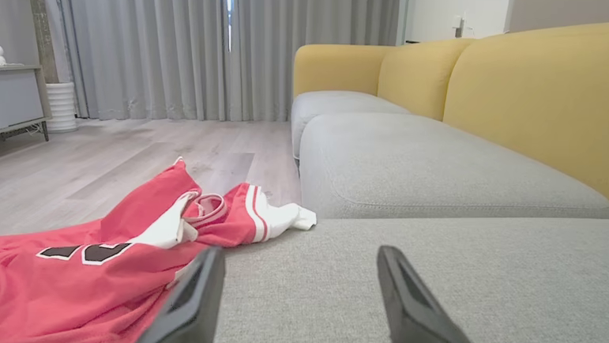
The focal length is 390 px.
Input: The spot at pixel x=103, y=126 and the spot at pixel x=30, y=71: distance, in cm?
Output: Around 80.0 centimetres.
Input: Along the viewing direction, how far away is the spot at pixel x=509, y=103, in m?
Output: Around 1.210 metres.
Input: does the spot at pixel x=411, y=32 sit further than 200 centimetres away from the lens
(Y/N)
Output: Y.
